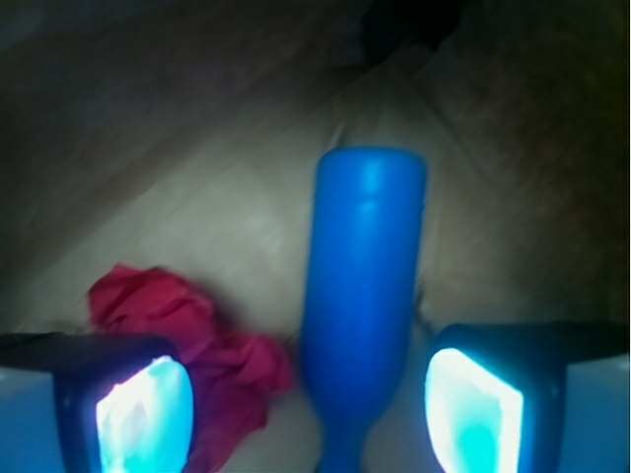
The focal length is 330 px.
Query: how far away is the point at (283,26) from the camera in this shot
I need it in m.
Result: 0.103 m.
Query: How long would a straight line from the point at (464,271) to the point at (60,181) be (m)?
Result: 0.140 m.
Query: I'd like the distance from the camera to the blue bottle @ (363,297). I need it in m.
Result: 0.087 m.
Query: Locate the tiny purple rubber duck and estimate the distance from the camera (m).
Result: I can't find the tiny purple rubber duck in this picture.
